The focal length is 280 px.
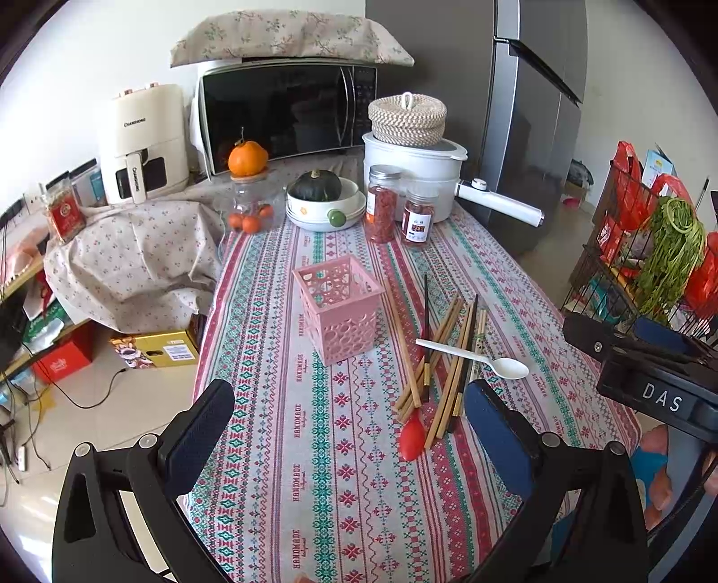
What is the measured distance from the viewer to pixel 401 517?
7.72 inches

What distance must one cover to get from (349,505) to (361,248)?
42.8 cm

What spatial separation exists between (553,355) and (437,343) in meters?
0.20

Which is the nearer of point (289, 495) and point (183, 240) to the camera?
point (289, 495)

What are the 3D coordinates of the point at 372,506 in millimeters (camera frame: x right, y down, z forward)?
(20, 193, 207)

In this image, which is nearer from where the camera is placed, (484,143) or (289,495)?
(289,495)

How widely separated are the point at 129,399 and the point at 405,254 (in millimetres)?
815

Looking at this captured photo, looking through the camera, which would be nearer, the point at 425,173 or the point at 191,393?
the point at 425,173

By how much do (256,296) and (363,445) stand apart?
0.894ft

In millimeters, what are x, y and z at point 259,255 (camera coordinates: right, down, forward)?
(-171, -87, 491)

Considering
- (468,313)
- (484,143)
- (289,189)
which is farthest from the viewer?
(484,143)

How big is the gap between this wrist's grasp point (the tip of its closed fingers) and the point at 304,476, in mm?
173

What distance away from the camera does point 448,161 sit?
0.47 meters

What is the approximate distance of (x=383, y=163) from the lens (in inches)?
19.79

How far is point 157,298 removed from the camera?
644 mm

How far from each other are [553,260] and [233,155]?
4.763ft

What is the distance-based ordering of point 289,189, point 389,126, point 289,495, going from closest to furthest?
point 289,495, point 389,126, point 289,189

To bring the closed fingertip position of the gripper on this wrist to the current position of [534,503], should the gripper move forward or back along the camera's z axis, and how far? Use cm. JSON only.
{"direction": "back", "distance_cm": 8.7}

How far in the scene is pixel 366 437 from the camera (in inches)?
10.37

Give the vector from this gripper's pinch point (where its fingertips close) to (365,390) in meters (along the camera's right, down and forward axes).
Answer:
(0.016, 0.067, 0.175)

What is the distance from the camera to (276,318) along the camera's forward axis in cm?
38.7

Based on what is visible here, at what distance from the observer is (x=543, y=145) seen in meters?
0.65

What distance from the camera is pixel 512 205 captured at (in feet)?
1.62

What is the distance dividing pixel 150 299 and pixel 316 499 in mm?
697

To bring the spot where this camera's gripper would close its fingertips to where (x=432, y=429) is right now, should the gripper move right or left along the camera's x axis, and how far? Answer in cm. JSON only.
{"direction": "right", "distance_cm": 8.7}

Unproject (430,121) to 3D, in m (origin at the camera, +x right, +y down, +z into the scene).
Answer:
(0.148, -0.336, 0.415)

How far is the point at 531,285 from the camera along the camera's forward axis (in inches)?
17.84
